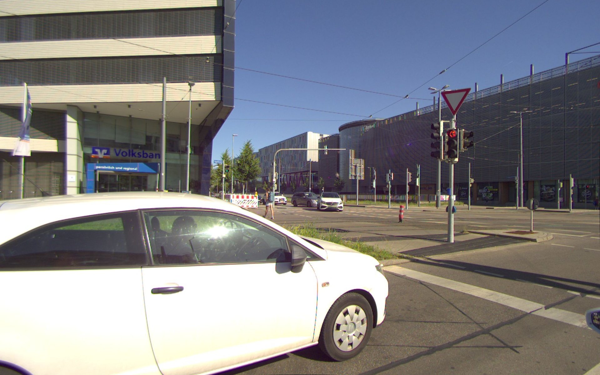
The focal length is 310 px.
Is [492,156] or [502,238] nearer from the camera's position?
[502,238]

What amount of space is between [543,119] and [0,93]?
2947 inches

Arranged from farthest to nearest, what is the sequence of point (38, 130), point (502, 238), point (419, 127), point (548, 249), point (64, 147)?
point (419, 127)
point (38, 130)
point (64, 147)
point (502, 238)
point (548, 249)

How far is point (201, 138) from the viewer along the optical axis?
31357mm

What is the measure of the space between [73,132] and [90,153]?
2600mm

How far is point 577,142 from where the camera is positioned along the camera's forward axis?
5083 cm

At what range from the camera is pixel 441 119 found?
9.19 metres

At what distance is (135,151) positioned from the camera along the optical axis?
30764mm

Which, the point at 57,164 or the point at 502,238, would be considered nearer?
the point at 502,238

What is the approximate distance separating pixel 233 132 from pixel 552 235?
35989 mm

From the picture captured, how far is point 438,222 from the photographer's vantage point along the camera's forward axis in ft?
47.4

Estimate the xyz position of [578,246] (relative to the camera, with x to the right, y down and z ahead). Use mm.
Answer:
(7485, 1481, 8336)

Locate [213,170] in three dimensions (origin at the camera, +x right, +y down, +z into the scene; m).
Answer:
(-12.69, -2.62, 44.21)

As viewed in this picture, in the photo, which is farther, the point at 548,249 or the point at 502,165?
the point at 502,165

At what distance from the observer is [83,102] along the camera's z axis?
1041 inches

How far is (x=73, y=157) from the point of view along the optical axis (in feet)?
88.6

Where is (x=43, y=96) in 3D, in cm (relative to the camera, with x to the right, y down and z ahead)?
(-2187, -754, 2600)

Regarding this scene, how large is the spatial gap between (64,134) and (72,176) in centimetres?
447

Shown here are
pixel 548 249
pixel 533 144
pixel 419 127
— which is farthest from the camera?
pixel 419 127

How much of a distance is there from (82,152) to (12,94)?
21.8 feet

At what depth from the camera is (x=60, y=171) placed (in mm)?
28741

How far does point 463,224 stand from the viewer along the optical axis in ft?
43.8

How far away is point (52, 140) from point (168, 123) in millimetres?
10086
